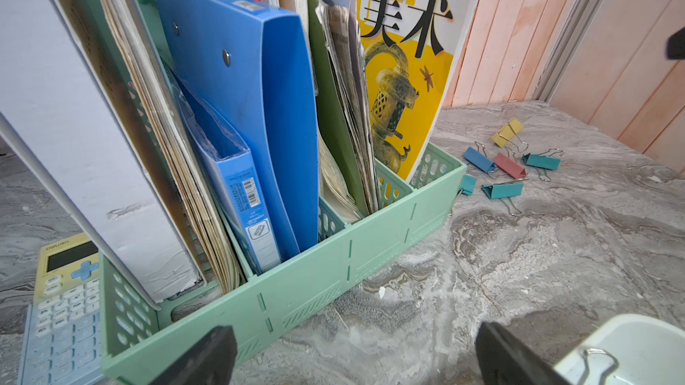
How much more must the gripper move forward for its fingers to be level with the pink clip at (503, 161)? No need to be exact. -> 34 centimeters
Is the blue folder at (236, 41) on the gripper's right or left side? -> left
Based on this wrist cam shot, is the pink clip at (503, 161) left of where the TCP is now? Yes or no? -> no
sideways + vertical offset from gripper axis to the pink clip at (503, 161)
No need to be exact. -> right: 25 centimeters / down: 7 centimeters
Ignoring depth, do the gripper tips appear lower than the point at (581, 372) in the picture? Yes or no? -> no
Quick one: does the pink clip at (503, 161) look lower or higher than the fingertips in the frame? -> higher
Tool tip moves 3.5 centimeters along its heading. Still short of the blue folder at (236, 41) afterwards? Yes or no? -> yes
